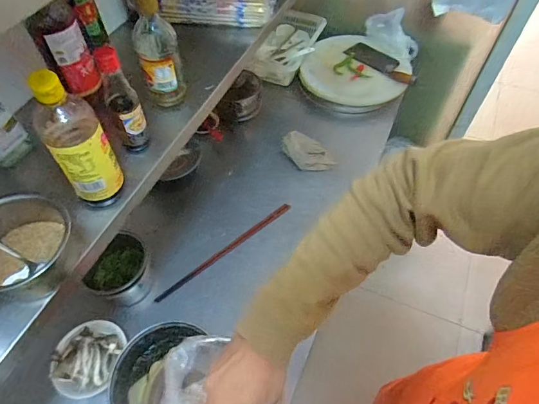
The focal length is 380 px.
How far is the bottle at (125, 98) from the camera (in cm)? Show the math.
Endpoints: (101, 46), (142, 151)
Real size ~ 17.2 cm
Size in pixels = sqrt((142 - 101)**2 + (151 - 46)**2) = 113 px
Distance = focal length * real size / size in pixels = 380 * 17.2 / 113 = 57.8 cm
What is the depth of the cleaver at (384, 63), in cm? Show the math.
Endpoints: (350, 46), (415, 80)
Real size ~ 25.8 cm
Size in pixels = sqrt((415 - 350)**2 + (80 - 46)**2) = 73 px
Distance = focal length * real size / size in pixels = 380 * 25.8 / 73 = 134.3 cm
